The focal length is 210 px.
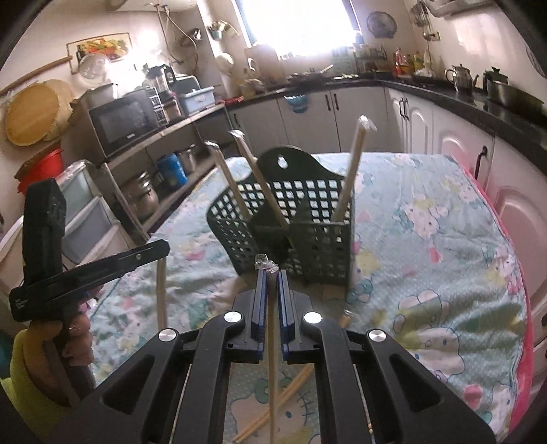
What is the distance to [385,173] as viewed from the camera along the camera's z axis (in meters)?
0.430

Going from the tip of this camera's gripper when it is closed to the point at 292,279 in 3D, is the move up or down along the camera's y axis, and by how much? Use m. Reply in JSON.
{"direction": "down", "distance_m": 0.040}

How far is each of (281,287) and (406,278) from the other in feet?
0.707

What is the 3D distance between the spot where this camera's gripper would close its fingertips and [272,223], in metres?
0.139

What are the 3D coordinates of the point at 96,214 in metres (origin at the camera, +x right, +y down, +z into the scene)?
(-0.758, -0.045, 0.674)

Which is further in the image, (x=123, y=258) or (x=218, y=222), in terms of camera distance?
(x=218, y=222)

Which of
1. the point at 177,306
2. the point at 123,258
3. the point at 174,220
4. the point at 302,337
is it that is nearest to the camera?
the point at 302,337

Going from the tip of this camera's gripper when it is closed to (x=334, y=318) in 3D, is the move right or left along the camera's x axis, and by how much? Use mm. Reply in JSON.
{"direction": "right", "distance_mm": 73}

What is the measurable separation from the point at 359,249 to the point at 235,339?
26.8 centimetres

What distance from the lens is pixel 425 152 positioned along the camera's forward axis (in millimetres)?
709

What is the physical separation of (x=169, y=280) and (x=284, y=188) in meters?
0.259

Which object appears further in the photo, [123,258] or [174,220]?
[174,220]

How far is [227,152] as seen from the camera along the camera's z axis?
5.256 ft

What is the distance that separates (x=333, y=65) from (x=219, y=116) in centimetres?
117.5

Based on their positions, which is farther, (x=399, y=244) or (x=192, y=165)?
(x=192, y=165)

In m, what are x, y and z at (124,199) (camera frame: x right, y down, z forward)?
(-0.661, -0.112, 0.772)

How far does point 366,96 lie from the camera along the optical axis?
1.189m

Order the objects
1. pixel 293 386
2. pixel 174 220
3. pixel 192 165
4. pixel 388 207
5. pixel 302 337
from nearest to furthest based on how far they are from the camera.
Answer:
pixel 302 337, pixel 293 386, pixel 388 207, pixel 174 220, pixel 192 165

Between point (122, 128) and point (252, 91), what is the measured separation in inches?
54.88

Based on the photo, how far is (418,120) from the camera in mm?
705

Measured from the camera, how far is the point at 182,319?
0.272 m

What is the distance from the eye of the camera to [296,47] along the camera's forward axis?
4.913 ft

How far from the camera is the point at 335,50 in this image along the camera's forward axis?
4.540 feet

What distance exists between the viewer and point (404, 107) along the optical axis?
2.731 feet

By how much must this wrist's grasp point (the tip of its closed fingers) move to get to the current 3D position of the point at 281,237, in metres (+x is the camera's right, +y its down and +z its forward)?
(0.010, -0.022, 0.105)

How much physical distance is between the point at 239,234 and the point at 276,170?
0.093 m

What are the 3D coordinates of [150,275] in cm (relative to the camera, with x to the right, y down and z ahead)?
(-24.6, 10.3, 36.6)
